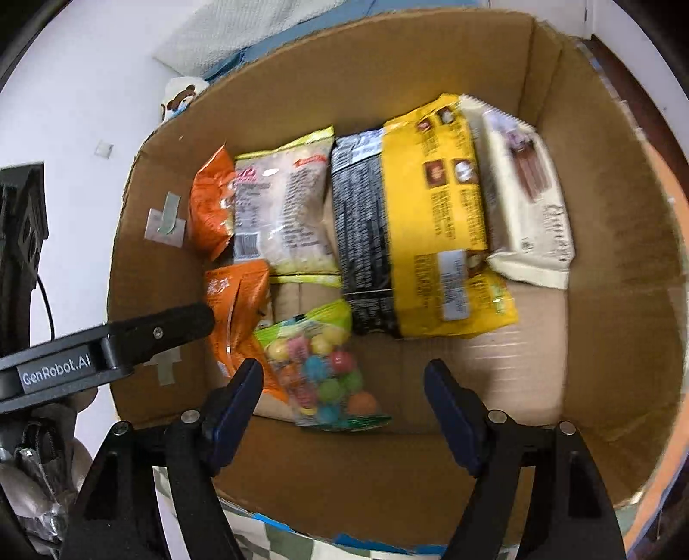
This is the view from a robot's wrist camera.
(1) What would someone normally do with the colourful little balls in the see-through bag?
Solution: Eat them as sweets
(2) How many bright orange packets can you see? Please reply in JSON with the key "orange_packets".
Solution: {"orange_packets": 2}
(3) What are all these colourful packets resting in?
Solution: They are lying inside an open cardboard box.
(4) Of the spot at pixel (402, 203) and the white-green pack seen at (283, 206), which has the smaller depth?
Solution: the spot at pixel (402, 203)
(5) which is deeper the yellow pack seen at (435, 215) or the spot at pixel (348, 104)
Solution: the spot at pixel (348, 104)
